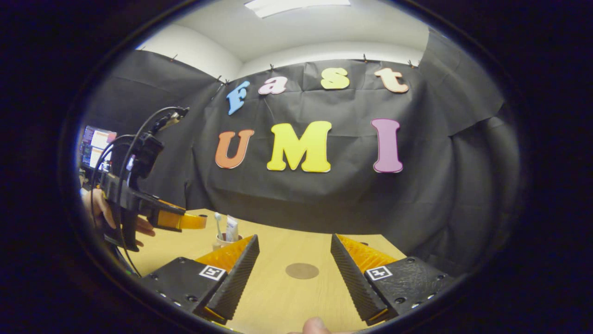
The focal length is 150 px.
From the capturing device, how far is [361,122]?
26.73 inches

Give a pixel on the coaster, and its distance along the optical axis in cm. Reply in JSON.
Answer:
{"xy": [301, 271], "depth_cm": 34.2}

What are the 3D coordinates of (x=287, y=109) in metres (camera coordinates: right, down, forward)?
(-0.071, -0.453, 0.880)

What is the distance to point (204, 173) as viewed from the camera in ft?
3.16

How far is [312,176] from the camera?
0.72m

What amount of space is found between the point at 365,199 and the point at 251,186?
60.1cm

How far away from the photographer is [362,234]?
62.3 centimetres

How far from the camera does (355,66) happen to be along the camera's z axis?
2.498ft

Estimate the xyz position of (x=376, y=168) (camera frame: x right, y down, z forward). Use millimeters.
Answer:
(357, -13, 604)

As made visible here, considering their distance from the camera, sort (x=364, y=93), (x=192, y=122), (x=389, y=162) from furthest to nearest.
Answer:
(x=192, y=122), (x=364, y=93), (x=389, y=162)

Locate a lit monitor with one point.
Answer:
(94,144)

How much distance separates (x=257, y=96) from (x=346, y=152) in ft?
2.82

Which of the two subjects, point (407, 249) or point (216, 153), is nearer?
point (407, 249)

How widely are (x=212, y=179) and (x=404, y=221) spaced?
1.20 m

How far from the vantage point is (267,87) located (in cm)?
98.2

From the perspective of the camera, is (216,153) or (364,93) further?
(216,153)

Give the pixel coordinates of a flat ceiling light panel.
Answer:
(296, 5)

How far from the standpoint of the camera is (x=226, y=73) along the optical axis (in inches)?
52.31

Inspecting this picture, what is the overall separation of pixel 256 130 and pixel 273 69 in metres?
0.73

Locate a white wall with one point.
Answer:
[195,55]

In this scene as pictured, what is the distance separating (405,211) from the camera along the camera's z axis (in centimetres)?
54.1
